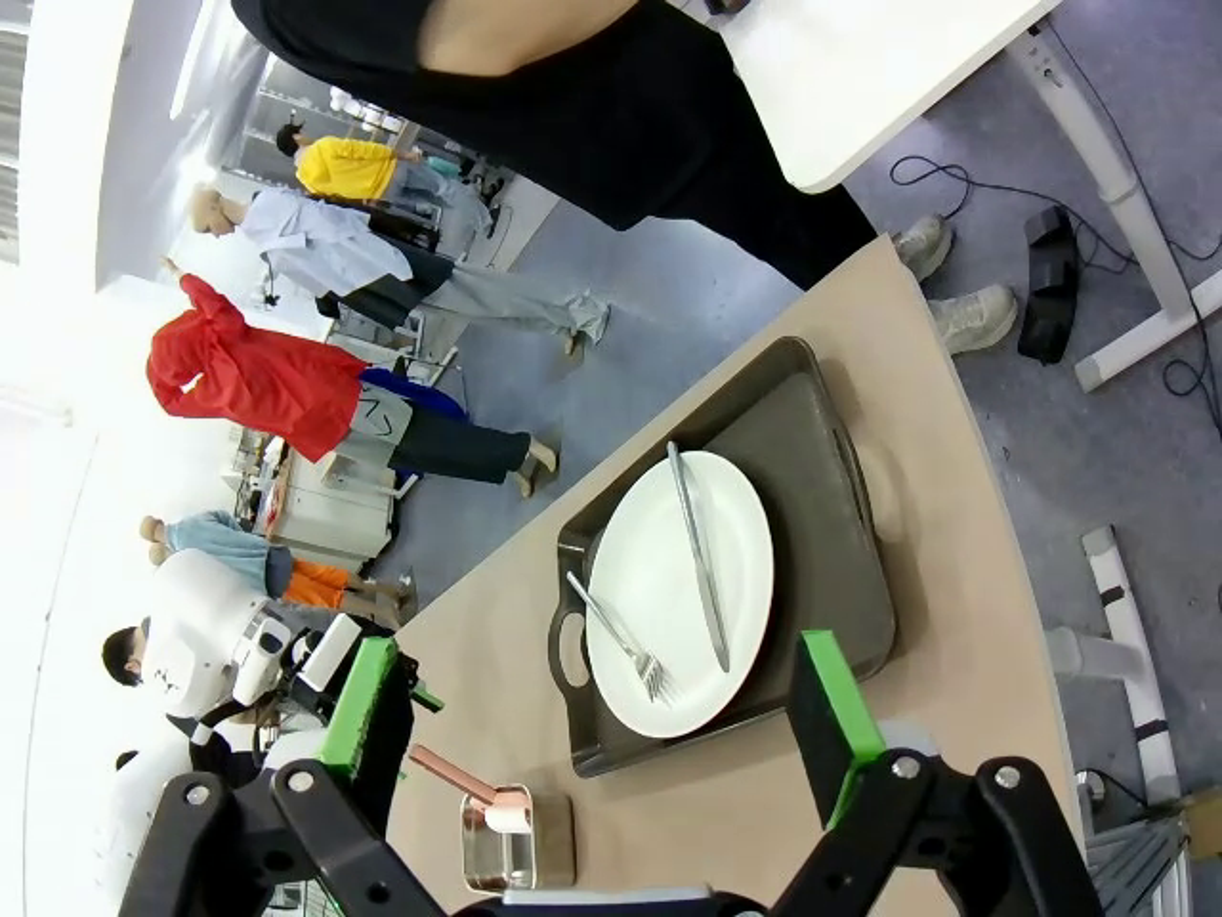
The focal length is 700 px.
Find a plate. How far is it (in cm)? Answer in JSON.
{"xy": [678, 583], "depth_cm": 62.2}
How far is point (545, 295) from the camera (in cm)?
265.1
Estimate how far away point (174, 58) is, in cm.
320.7
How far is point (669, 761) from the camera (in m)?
0.587
